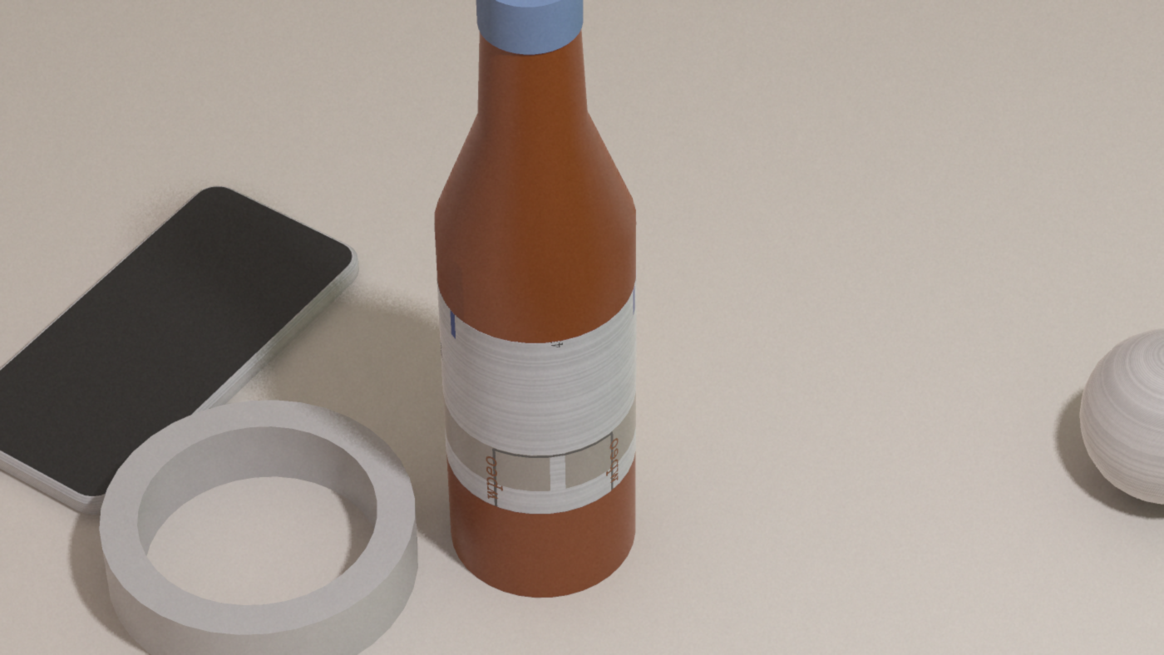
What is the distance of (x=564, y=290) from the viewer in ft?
3.343

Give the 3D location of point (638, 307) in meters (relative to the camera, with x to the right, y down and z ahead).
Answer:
(0.020, -0.007, 1.206)

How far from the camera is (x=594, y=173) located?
1.011 m

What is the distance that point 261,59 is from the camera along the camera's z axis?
1.301 meters

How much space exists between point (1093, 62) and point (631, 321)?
0.312m

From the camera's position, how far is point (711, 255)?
1.224m

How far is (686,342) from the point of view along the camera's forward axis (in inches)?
47.02

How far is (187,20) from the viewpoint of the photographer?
51.86 inches

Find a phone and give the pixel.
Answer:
(163, 339)

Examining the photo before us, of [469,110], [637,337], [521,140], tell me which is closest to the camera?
[521,140]

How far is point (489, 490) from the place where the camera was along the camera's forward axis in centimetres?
108.4

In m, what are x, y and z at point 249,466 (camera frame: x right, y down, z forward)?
(-0.109, 0.046, 1.147)

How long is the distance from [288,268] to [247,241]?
0.068ft

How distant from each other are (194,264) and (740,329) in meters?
0.190

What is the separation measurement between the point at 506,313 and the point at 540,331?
0.038ft

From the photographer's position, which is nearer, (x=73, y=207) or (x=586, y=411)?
(x=586, y=411)

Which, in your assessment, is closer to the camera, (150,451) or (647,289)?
(150,451)

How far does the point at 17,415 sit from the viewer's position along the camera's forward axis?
3.810ft

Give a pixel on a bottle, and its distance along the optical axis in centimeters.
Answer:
(537, 317), 102.5 centimeters
